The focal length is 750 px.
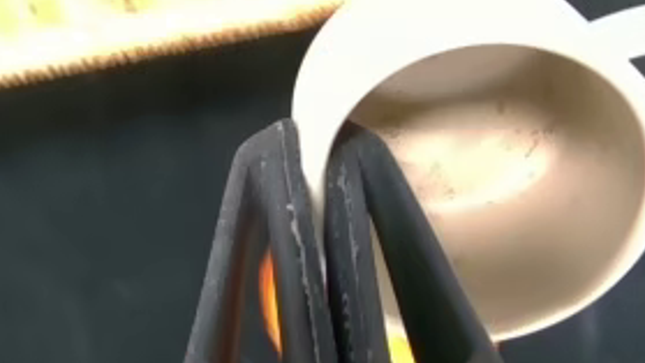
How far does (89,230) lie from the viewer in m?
0.24

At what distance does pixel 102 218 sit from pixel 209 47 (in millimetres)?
68

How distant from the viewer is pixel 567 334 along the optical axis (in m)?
0.29

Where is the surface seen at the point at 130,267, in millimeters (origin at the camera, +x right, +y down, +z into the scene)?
(-66, 29, 250)

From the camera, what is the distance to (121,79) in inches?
9.58

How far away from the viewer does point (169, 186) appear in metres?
0.25

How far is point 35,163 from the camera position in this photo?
239mm

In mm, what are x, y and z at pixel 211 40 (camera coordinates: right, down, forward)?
(-37, -47, 246)

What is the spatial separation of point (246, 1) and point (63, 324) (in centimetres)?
13.1

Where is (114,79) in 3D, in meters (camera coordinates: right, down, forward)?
(-0.070, -0.034, 0.243)

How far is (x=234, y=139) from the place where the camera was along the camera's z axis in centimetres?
25.4

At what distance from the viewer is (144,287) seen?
9.91 inches

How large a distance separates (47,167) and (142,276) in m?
0.05

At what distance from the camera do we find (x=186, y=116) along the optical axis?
24.9cm

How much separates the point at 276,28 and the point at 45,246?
106mm

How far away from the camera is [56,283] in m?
0.24
